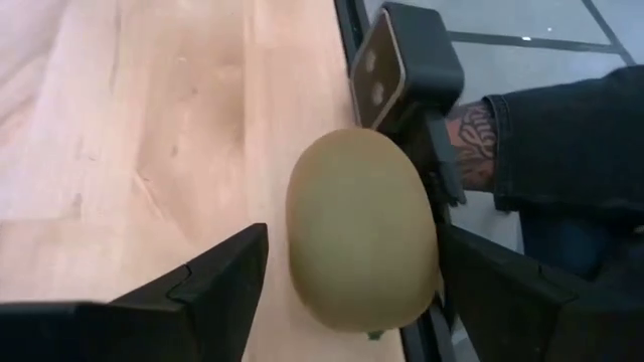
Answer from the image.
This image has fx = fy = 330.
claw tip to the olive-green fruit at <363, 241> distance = 0.6 in
